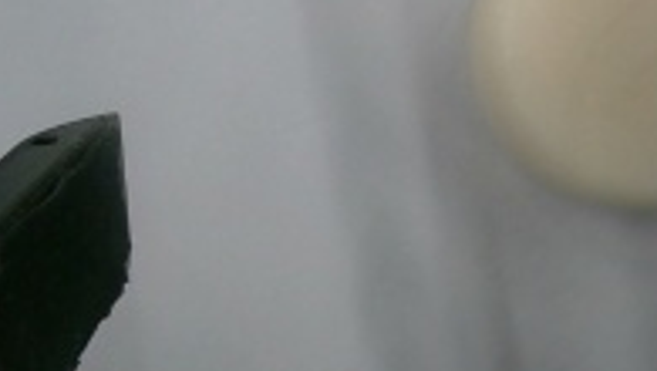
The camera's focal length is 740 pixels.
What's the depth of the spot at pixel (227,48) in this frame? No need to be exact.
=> 17 centimetres.
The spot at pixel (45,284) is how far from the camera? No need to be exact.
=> 6 centimetres.
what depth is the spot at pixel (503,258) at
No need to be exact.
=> 17 centimetres.
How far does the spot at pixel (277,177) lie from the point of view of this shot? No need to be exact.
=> 17 centimetres.
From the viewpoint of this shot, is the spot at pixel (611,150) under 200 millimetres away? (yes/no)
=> Yes.
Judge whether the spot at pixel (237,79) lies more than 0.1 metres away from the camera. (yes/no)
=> Yes.
